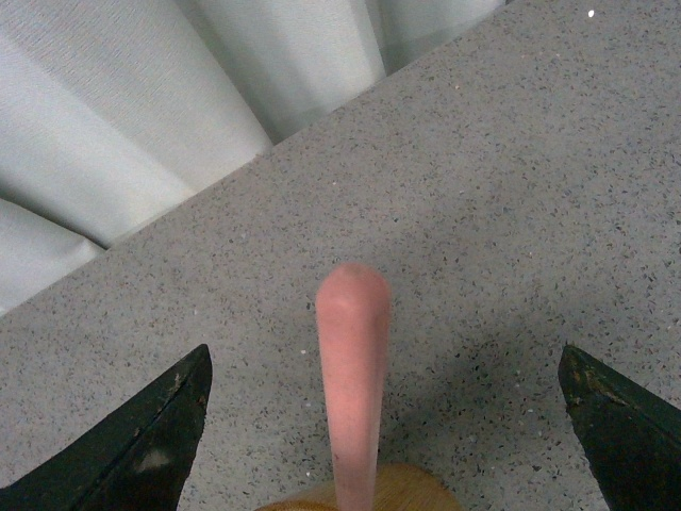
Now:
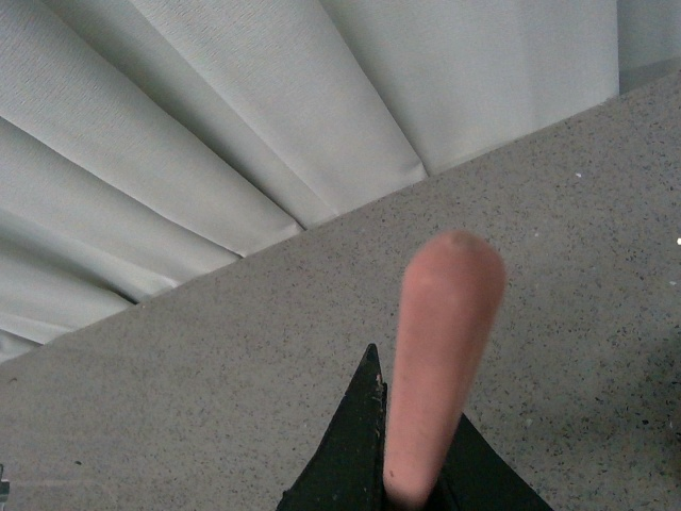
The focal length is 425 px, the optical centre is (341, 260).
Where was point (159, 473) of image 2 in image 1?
out of view
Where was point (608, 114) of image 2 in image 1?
[251, 173]
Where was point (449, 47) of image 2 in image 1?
[28, 128]
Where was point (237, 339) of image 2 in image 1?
out of view
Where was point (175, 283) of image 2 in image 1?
out of view
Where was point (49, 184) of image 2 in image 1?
out of view
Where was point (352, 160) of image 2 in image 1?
out of view
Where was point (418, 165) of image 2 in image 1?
[79, 244]
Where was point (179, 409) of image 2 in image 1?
out of view
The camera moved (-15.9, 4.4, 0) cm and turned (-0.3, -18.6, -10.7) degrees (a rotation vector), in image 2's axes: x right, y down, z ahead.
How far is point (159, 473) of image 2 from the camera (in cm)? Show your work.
Match in image 1: out of view, so can't triangulate
Depth ≈ 40.7 cm
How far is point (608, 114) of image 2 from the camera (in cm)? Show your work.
Match in image 1: (251, 173)
Lens distortion: small
With the camera's turn undone = (251, 173) rotated by (0.3, 18.6, 10.7) degrees = (407, 169)
Parallax in x = 407 - 608 = -201 px
Pixels from centre = 407 - 341 = 66 px
Depth = (focal length × move right - pixels from centre × move ahead) / parallax = (425 × (-15.9) - 66 × 0) / (-201) = (-6757.5 - 0) / (-201) = -6757.5 / (-201) = 33.6 cm
